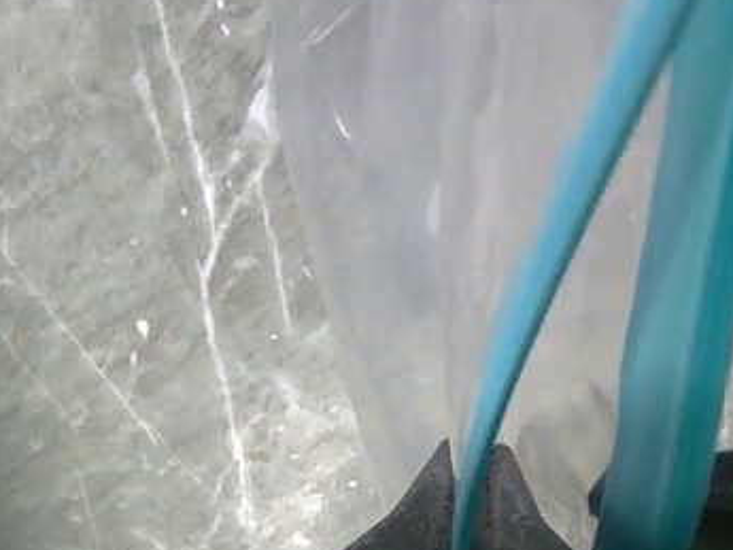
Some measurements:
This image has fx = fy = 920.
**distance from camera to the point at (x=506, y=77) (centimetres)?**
33.7

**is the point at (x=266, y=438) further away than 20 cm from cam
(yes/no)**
yes

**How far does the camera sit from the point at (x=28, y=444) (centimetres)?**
38.8

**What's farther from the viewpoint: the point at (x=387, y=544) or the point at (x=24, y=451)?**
point at (x=24, y=451)

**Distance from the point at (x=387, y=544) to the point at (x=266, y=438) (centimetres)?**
28.6

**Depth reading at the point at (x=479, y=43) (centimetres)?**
33.6

